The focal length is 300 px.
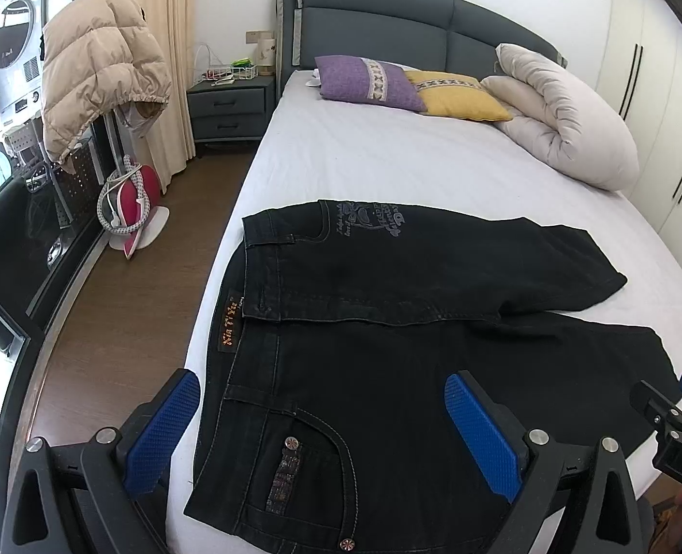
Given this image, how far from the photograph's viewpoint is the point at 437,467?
0.661 ft

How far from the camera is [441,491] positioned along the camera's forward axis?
18.7 cm

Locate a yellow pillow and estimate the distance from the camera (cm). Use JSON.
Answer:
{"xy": [457, 99], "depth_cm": 107.5}

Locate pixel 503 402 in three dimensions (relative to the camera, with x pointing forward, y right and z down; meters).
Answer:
(0.247, 0.164, 0.123)

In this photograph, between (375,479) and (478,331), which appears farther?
(478,331)

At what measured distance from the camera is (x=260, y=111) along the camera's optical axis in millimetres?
1555

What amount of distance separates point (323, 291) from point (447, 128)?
36.63 inches

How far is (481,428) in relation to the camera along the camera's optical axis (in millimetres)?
78

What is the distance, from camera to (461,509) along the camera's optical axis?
174mm

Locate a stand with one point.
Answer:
[111,137]

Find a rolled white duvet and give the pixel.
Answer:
[568, 121]

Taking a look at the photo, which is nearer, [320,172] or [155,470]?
[155,470]

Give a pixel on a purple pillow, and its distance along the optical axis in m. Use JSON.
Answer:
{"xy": [365, 82], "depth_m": 1.014}

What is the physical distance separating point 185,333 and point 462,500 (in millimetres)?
1065

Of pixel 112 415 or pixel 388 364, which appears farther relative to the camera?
pixel 112 415

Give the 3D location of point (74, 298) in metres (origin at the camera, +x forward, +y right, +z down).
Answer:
(1.001, -1.277, 0.084)

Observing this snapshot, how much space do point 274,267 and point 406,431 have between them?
219 millimetres

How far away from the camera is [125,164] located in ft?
3.44

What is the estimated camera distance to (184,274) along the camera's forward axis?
1.17 m

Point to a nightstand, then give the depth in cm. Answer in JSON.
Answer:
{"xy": [229, 107], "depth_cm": 150.7}

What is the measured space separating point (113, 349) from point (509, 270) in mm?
1276

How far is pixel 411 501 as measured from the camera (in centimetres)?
18.0
